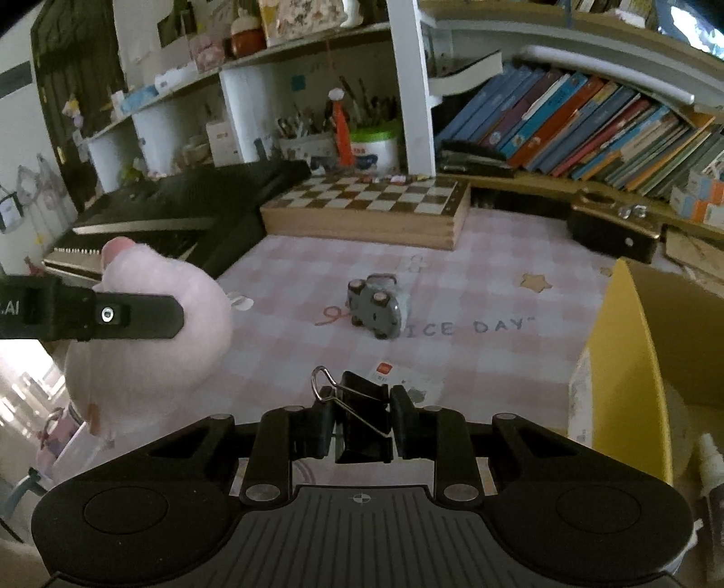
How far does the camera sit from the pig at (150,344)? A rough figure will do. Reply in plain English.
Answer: Roughly 11 centimeters.
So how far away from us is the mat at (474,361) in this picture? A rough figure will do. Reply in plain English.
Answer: Around 26 centimeters.
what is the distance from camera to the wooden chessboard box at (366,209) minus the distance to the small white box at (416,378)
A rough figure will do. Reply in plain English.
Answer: 15 centimeters.
